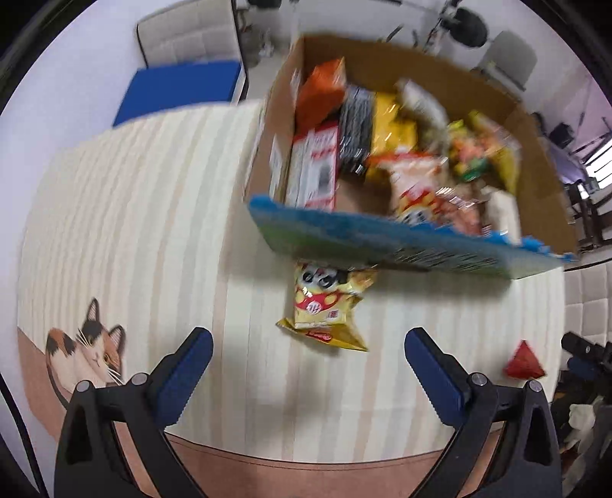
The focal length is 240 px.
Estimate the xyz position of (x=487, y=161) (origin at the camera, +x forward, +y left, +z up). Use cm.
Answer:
(22.5, -24.2, 13.2)

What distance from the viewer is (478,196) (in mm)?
230

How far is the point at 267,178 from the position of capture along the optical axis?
172 millimetres

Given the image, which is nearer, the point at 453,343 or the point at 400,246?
the point at 400,246

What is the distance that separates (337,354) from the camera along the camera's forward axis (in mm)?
211

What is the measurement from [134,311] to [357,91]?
0.375 metres

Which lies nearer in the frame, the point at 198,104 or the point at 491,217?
the point at 491,217

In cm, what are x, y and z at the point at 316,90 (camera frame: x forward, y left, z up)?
(20.3, -1.0, 18.0)

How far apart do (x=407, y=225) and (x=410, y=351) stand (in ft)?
0.230

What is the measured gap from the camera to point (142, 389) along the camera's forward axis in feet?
0.182

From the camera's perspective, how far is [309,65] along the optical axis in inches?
8.99

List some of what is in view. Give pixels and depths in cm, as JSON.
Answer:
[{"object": "yellow panda packet", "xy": [325, 307], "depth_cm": 18.1}, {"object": "cardboard box", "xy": [417, 245], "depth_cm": 15.8}, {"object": "desk", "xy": [134, 237], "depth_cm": 23.8}]

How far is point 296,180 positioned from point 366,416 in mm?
249

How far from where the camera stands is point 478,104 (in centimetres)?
21.6

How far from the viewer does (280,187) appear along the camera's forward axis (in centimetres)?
22.0

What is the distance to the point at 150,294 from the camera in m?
0.224

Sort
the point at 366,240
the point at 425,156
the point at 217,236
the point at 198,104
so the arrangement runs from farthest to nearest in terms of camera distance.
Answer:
the point at 198,104, the point at 217,236, the point at 425,156, the point at 366,240

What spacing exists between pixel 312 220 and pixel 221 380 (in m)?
0.182
